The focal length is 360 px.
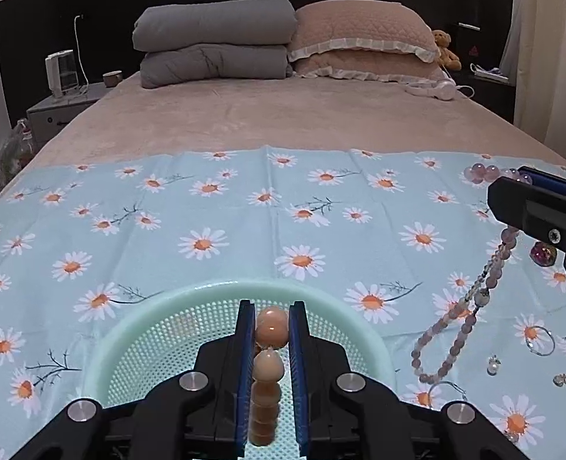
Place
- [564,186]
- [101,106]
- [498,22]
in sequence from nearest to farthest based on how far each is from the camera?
[564,186], [101,106], [498,22]

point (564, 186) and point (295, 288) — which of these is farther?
point (295, 288)

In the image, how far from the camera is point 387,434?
0.206ft

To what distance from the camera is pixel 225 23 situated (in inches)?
46.87

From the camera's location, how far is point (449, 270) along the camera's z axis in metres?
0.421

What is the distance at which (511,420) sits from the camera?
250 millimetres

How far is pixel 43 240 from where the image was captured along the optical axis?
45.0cm

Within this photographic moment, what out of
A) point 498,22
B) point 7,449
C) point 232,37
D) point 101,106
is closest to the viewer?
point 7,449

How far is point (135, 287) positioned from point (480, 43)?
2.105m

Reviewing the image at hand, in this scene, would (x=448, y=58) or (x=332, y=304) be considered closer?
(x=332, y=304)

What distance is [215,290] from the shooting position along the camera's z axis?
0.302 metres

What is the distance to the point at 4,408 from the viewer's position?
23.3cm

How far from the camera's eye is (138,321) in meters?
0.263

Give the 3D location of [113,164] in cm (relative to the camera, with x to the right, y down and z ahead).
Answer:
(-34.4, -13.2, 67.1)

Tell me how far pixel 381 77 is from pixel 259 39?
1.717ft

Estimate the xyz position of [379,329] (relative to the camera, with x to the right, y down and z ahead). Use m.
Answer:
(0.097, 0.099, 0.344)

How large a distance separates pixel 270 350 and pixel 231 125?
0.785 m

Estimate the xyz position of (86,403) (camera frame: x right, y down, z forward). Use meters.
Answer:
(-0.044, 0.040, 0.066)

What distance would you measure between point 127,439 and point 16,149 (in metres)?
2.016

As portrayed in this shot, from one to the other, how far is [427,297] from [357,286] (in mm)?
83

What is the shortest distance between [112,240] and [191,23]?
1070mm

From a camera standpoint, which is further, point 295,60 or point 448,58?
point 448,58

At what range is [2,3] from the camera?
1.255m
